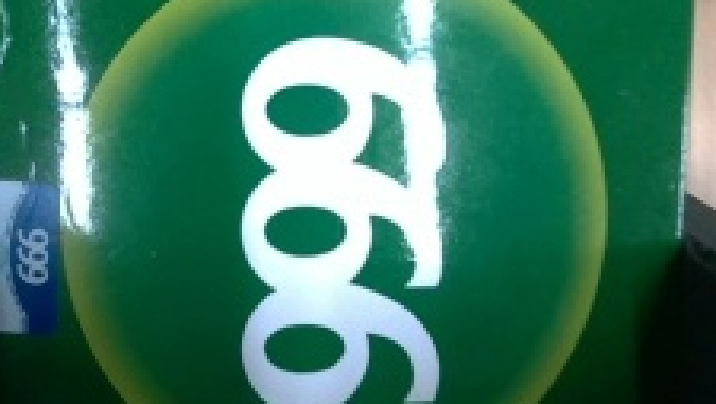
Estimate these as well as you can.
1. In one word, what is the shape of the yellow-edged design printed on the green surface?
Circle
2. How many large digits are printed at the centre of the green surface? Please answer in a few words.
Three large digits
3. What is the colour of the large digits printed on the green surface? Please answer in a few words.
They are white
